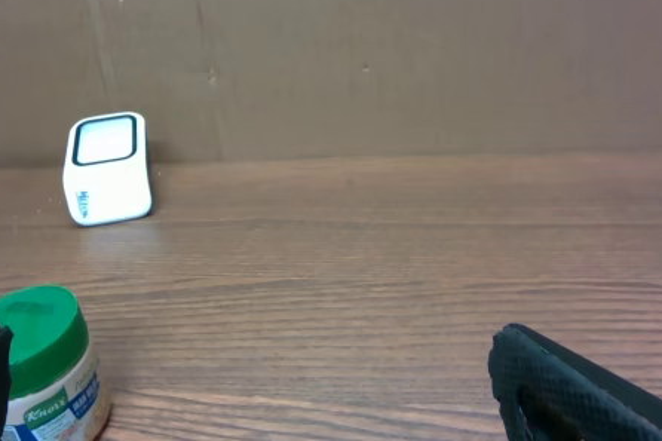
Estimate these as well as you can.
1. How far apart sideways are the gripper tips and the jar, and in what direction?
A) left: 11.1 cm
B) right: 11.1 cm
A
2. Report the depth value at the jar.
A) 25.6 cm
B) 14.0 cm
A
3. For alignment with the jar, how much vertical motion in the tool frame does the gripper need?
A) down: 15.0 cm
B) up: 15.0 cm
A
